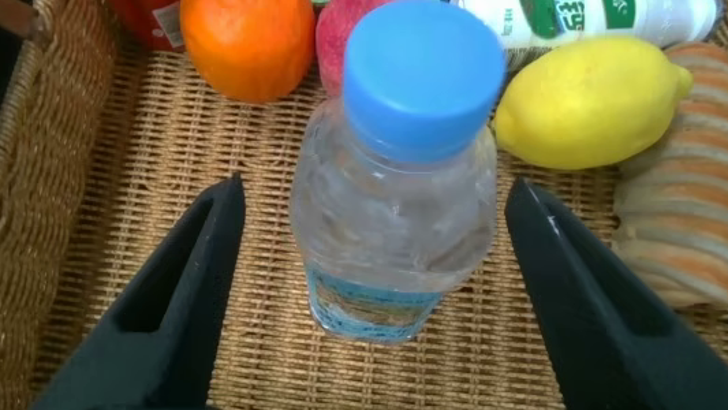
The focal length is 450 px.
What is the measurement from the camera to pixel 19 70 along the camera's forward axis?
0.668ft

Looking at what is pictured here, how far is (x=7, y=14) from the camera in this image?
20.3 cm

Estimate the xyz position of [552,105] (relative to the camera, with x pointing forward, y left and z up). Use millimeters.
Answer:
(222, -92, 48)

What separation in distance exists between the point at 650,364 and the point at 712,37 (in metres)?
0.31

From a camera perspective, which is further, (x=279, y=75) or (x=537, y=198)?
(x=279, y=75)

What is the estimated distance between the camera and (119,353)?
0.07 m

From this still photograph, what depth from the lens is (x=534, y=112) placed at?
0.23 metres

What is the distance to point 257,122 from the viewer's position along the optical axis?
273mm

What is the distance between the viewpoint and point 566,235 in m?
0.10

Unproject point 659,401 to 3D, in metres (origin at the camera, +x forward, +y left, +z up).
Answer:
(0.070, -0.046, -0.031)

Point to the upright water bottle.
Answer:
[395, 198]

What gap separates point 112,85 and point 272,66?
0.12 m

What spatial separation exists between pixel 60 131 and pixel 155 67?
0.07 meters

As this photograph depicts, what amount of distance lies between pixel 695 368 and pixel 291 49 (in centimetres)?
21.0

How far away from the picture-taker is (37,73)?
0.21m

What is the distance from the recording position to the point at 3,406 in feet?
0.66

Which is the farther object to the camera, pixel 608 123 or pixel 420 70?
pixel 608 123
